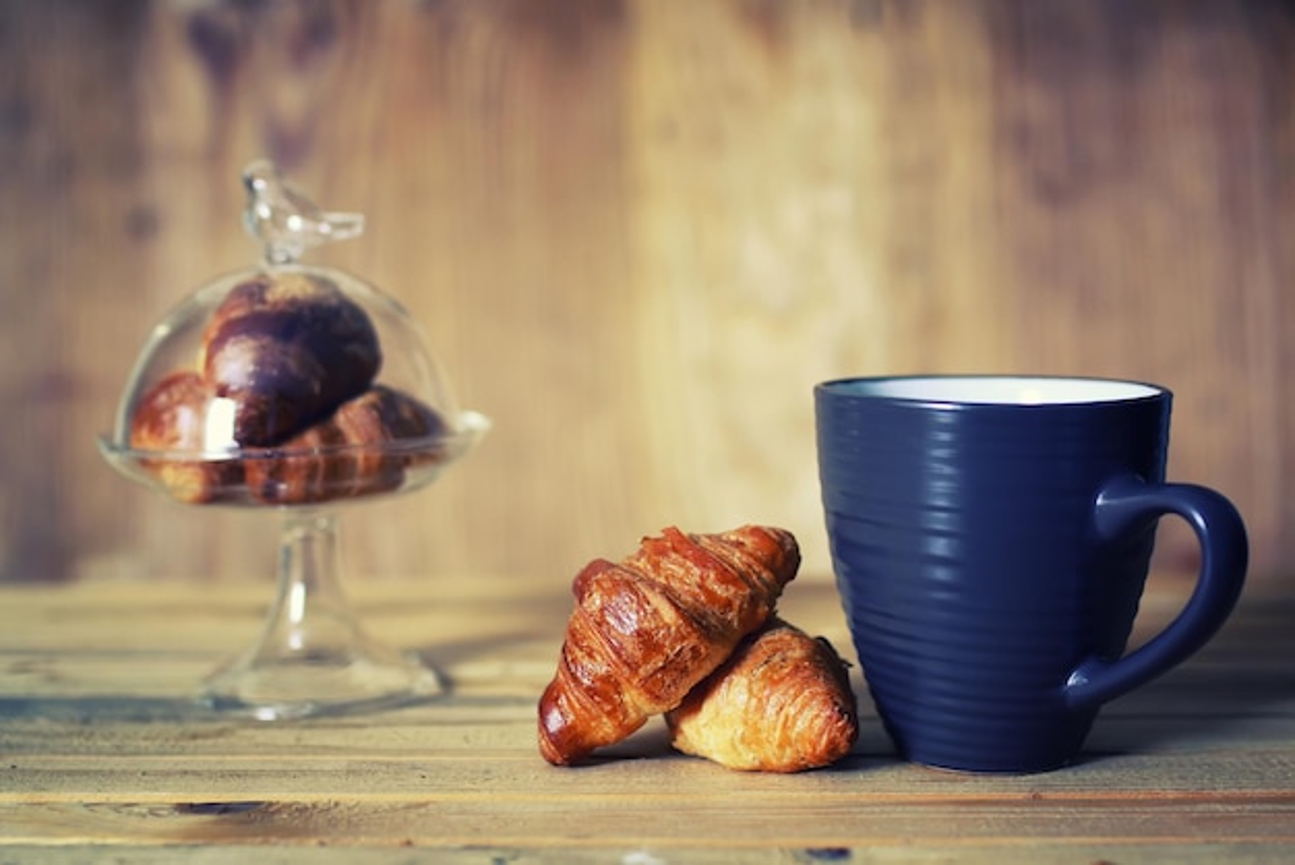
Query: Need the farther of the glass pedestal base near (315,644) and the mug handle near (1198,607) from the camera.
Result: The glass pedestal base.
